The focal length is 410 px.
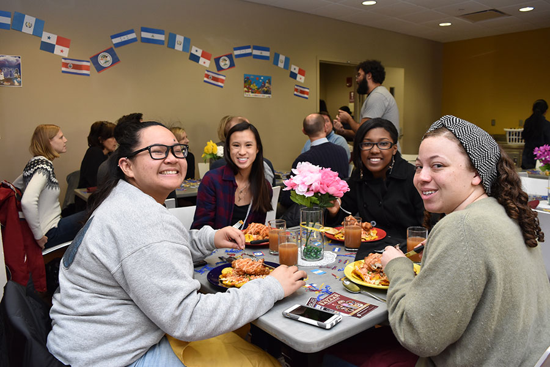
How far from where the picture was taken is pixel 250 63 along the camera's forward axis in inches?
226

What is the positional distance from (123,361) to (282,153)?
17.3 ft

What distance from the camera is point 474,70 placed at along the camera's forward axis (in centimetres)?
841

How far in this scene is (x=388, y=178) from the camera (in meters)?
2.31

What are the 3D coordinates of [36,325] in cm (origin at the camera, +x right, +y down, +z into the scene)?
(-70, 42, 121)

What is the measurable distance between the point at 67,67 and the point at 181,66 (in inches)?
51.4

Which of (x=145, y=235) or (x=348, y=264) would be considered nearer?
(x=145, y=235)

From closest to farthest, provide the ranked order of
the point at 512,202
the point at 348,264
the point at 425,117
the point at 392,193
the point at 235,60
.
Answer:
1. the point at 512,202
2. the point at 348,264
3. the point at 392,193
4. the point at 235,60
5. the point at 425,117

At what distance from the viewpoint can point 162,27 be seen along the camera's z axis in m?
4.96

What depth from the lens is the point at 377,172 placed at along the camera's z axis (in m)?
2.37

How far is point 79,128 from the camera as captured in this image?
4.56 meters

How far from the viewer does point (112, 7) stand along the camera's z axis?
4609 mm

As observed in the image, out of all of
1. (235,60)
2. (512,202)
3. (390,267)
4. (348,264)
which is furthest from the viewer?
(235,60)

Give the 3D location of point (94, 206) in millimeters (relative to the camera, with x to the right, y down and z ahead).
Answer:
(-638, 81, 1456)

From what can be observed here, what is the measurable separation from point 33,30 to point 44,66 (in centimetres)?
35

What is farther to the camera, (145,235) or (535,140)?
(535,140)

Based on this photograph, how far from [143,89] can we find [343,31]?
3.53m

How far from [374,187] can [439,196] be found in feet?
3.77

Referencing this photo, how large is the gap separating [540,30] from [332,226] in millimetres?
7474

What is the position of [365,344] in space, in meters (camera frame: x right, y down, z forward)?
(0.33, 0.59, 1.51)

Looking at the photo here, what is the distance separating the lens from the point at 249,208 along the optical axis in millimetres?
2549

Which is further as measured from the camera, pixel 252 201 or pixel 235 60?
pixel 235 60

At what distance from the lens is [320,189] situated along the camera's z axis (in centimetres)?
168
